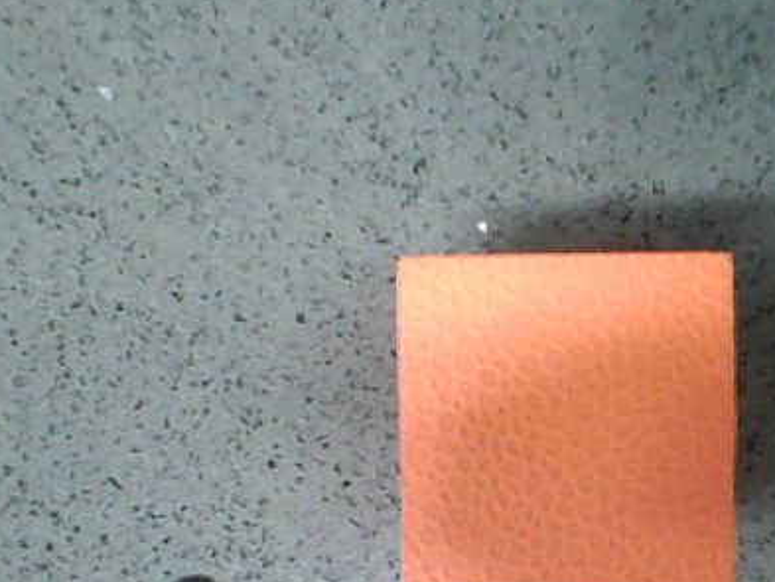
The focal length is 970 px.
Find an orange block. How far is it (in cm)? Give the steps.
Pixel: (568, 395)
Edge pixels: (401, 423), (736, 423)
Size in the image = 736 - 401 = 335 px
Real size ≈ 5.9 cm
Depth = focal length × real size / size in the image = 970 × 5.9 / 335 = 17.1 cm
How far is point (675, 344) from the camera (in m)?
0.172
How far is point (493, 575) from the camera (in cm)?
17.1
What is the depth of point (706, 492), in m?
0.171
